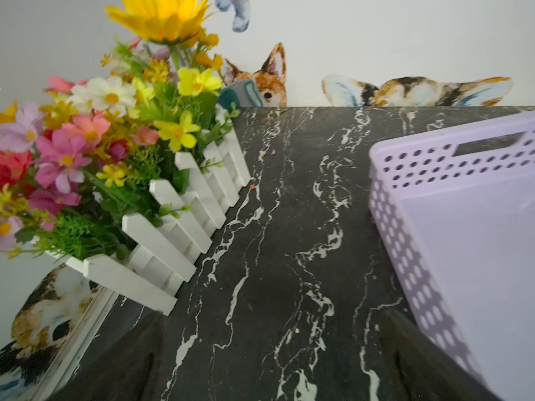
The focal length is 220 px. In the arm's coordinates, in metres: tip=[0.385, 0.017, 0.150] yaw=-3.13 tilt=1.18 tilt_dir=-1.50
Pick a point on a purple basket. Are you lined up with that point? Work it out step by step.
Purple basket: at (490, 220)
Spot straight below the gripper: (297, 362)
Offset right in the picture ≈ 0.220 m
Offset up in the picture ≈ 0.114 m
Picture right, in the arm's axes = (cos(yaw), sin(yaw)) = (cos(-3.13), sin(-3.13)) = (-1.000, -0.012)
Picture up, in the arm's axes = (-sin(yaw), cos(yaw)) = (0.012, -1.000)
Move = offset right × picture right + offset up × picture up = 0.220 × (-1.000, -0.012) + 0.114 × (0.012, -1.000) = (-0.219, -0.117) m
Goal = tip + move = (0.385, 0.017) + (-0.219, -0.117) = (0.166, -0.100) m
Length of the move = √((-0.219)² + (-0.117)²) = 0.248 m
Lined up (within 0.02 m)? 0.248 ≥ 0.02, so no
